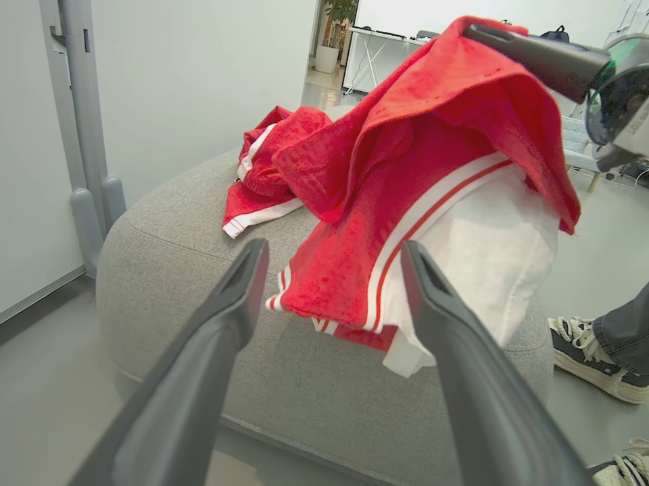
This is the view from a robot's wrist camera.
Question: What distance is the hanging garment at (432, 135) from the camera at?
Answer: About 201 millimeters from the camera.

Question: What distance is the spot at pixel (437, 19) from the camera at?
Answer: About 3318 millimeters from the camera.

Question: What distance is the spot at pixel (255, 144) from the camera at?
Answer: About 354 millimeters from the camera.

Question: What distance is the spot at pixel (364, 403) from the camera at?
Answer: About 337 millimeters from the camera.

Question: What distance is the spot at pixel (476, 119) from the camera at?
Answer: About 187 millimeters from the camera.

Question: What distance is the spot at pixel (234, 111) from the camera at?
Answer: About 967 millimeters from the camera.

